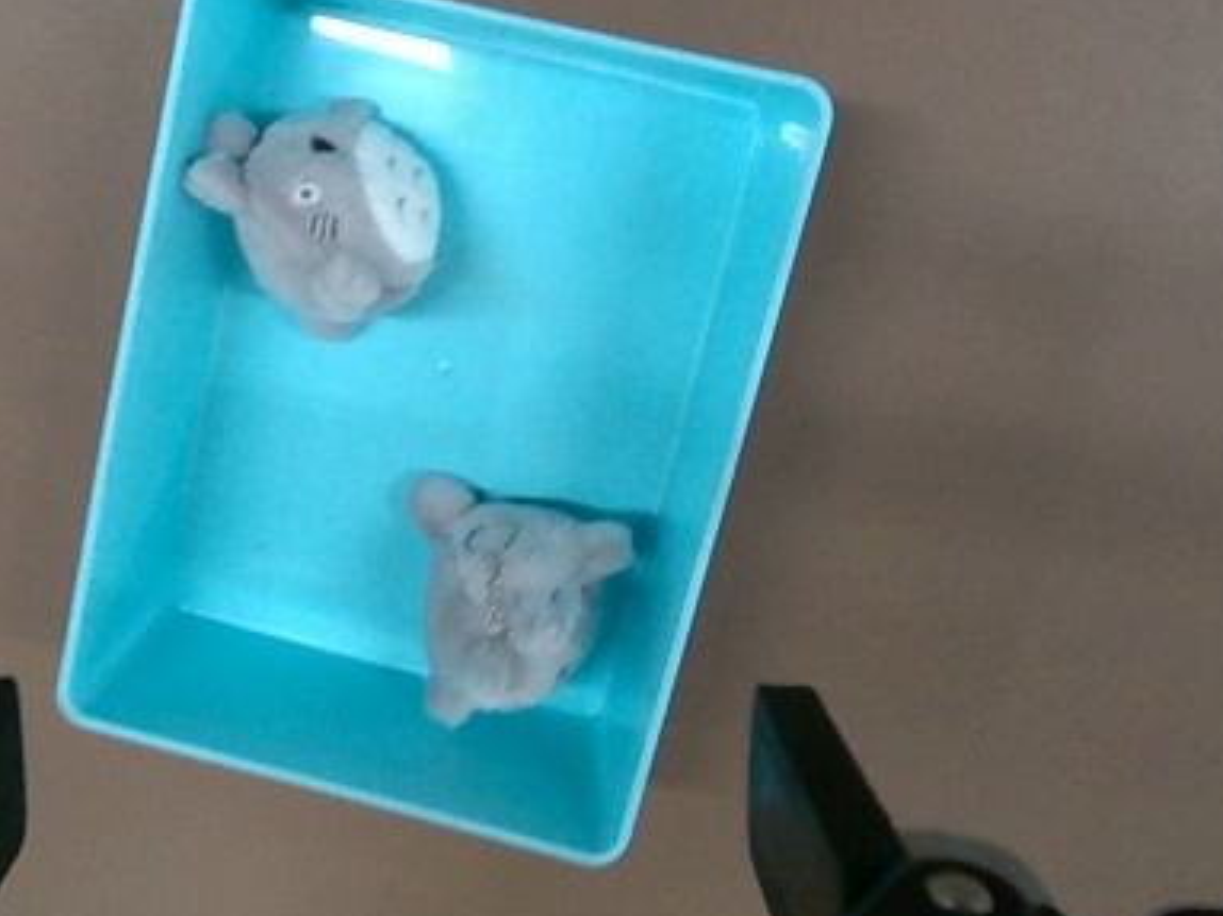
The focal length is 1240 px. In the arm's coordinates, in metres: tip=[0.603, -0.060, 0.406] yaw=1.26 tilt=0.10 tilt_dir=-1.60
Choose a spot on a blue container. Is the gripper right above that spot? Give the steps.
Blue container: at (576, 355)
Where the gripper would land: (531, 317)
Offset right in the image ≈ 0.020 m
Offset up in the image ≈ -0.018 m
Image right, in the arm's axes = (cos(yaw), sin(yaw)) = (cos(1.26), sin(1.26)) = (0.306, 0.952)
Image up, in the arm's axes = (-sin(yaw), cos(yaw)) = (-0.952, 0.306)
Move = offset right * image right + offset up * image up = 0.020 * (0.306, 0.952) + (-0.018) * (-0.952, 0.306) = (0.023, 0.014) m
Goal = tip + move = (0.603, -0.060) + (0.023, 0.014) = (0.626, -0.046) m
Distance to move = sqrt(0.023^2 + 0.014^2) = 0.027 m
Lined up (within 0.02 m)? 0.027 >= 0.02, so no
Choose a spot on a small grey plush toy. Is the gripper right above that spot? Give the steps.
Small grey plush toy: at (330, 196)
Where the gripper would land: (531, 317)
Offset right in the image ≈ -0.075 m
Offset up in the image ≈ 0.061 m
Image right, in the arm's axes = (cos(yaw), sin(yaw)) = (cos(1.26), sin(1.26)) = (0.306, 0.952)
Image up, in the arm's axes = (-sin(yaw), cos(yaw)) = (-0.952, 0.306)
Move = offset right * image right + offset up * image up = -0.075 * (0.306, 0.952) + 0.061 * (-0.952, 0.306) = (-0.081, -0.053) m
Goal = tip + move = (0.603, -0.060) + (-0.081, -0.053) = (0.522, -0.113) m
Distance to move = sqrt((-0.081)^2 + (-0.053)^2) = 0.097 m
Lined up (within 0.02 m)? 0.097 >= 0.02, so no
